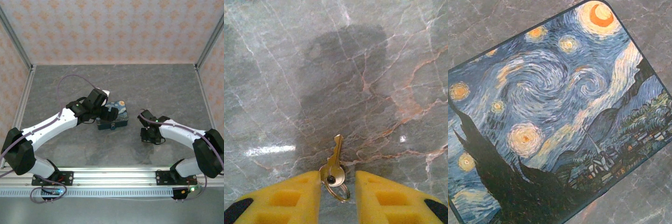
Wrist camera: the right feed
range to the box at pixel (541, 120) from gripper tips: 3.2 in.
